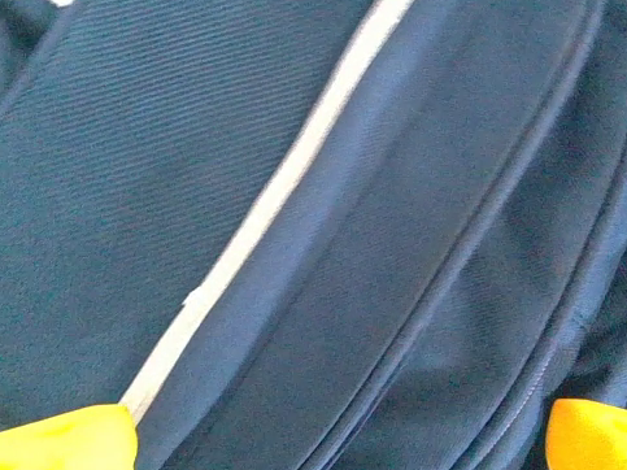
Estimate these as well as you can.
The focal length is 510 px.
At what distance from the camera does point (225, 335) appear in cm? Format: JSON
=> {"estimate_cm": 15}
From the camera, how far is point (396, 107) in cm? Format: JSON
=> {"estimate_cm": 15}
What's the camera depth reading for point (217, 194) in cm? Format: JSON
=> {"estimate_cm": 16}
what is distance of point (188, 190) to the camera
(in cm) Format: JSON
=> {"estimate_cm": 16}
